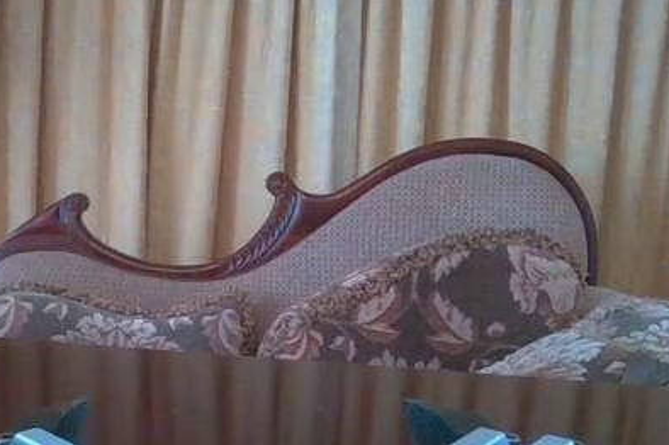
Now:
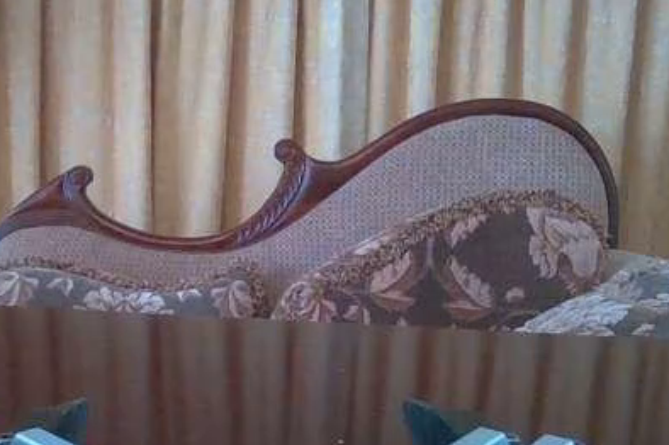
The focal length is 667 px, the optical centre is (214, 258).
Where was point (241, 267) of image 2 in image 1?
[232, 296]
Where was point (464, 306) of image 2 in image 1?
[447, 339]
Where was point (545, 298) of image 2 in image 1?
[525, 333]
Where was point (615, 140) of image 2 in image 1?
[595, 180]
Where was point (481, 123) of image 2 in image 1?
[466, 161]
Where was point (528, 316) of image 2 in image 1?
[508, 351]
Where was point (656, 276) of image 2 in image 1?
[630, 314]
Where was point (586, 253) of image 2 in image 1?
[565, 291]
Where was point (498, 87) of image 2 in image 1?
[484, 126]
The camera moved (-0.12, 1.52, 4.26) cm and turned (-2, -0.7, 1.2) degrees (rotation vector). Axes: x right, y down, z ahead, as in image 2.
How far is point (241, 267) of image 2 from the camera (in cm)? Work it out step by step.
In image 1: (232, 296)
Lens distortion: small
Without the rotation = (232, 296) rotated by (2, 0.7, -1.2) degrees = (241, 272)
Disparity in y = 272 - 267 = 5 px, too small to triangulate
Depth: about 162.5 cm
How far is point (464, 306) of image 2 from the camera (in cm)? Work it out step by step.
In image 1: (447, 339)
Lens distortion: small
Without the rotation = (447, 339) rotated by (2, 0.7, -1.2) degrees = (457, 311)
Disparity in x = 457 - 464 = -7 px, too small to triangulate
Depth: about 139.5 cm
